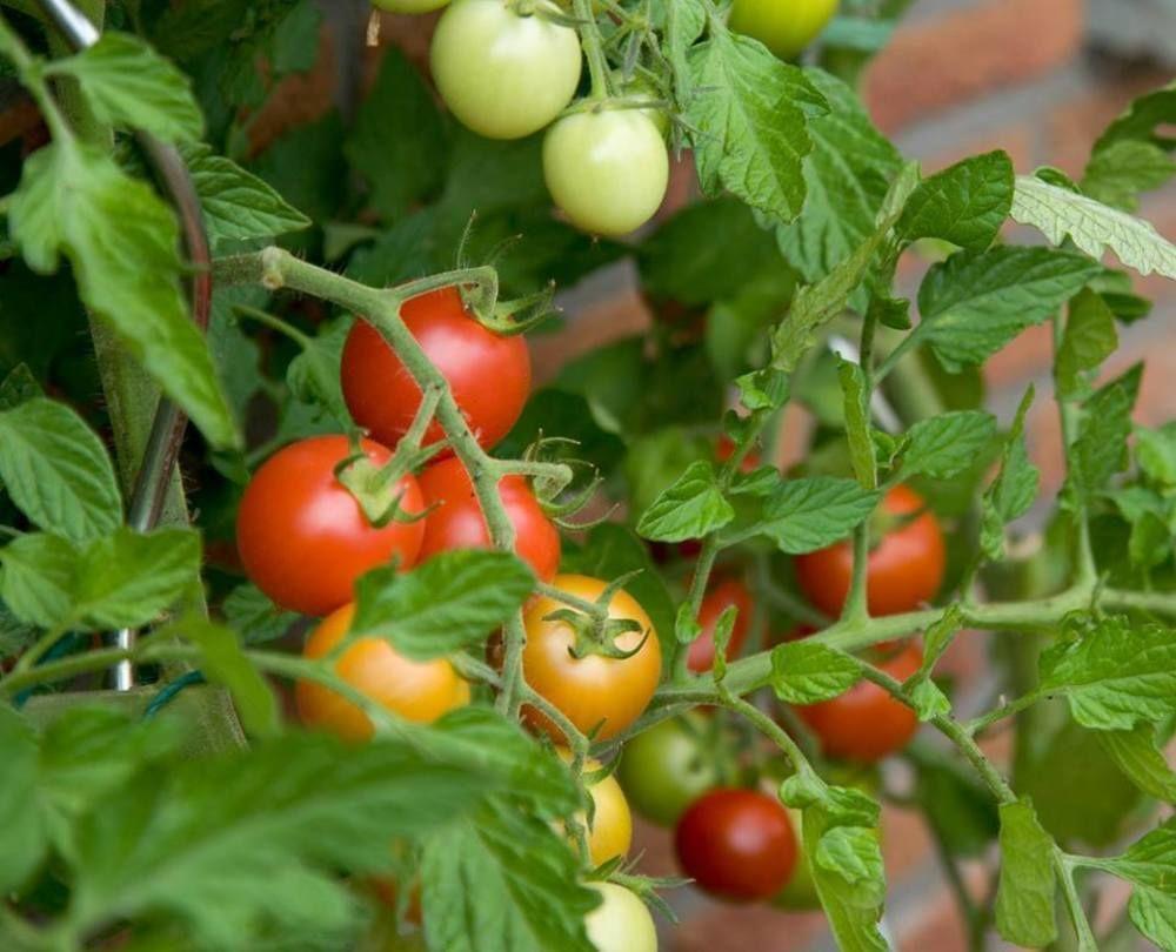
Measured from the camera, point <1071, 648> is 0.568 metres away.
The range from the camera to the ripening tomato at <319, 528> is 0.522 metres.
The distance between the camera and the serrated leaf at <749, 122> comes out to 0.549 metres.
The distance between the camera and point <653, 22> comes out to 0.556 metres.
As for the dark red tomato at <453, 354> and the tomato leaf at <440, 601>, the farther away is the dark red tomato.
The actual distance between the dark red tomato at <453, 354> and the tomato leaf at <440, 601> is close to 0.100 metres.
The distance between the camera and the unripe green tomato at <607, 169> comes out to 0.538 metres.
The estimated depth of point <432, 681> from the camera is 0.502 metres.
